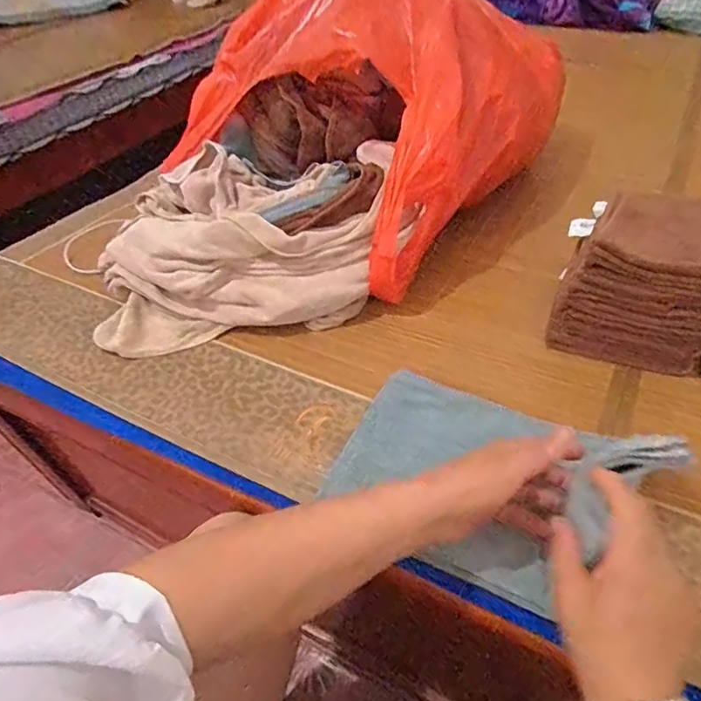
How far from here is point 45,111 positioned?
4.809 feet

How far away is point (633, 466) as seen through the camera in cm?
36.0

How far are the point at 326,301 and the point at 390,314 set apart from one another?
7.9 centimetres

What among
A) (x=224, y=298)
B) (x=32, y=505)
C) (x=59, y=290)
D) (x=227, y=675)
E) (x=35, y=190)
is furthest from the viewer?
(x=35, y=190)

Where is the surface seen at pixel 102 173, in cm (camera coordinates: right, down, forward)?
(-89.3, -64.2, 190.2)

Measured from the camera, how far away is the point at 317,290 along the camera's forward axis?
605 millimetres

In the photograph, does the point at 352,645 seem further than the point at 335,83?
Yes

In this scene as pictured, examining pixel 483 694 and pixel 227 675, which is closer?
pixel 227 675

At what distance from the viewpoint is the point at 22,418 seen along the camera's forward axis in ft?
2.68

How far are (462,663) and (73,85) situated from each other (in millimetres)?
1675

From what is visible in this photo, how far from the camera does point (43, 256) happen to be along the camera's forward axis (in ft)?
2.82

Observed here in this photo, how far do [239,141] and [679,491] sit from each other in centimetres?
70.1

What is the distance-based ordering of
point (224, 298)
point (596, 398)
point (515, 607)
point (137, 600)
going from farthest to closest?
point (224, 298), point (596, 398), point (515, 607), point (137, 600)

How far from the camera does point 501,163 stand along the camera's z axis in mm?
668

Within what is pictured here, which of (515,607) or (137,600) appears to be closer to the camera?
(137,600)

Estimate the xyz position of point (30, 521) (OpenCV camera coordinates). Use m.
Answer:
(-0.647, 0.348, 1.064)

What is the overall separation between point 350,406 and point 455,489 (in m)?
0.22

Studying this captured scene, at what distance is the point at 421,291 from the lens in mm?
641

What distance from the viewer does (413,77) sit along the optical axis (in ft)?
1.94

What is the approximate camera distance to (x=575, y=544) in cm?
32.7

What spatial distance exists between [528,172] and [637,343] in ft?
1.37

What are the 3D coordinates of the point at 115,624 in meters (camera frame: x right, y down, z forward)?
(-0.129, 0.151, 0.285)

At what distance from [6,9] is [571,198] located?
2306 millimetres
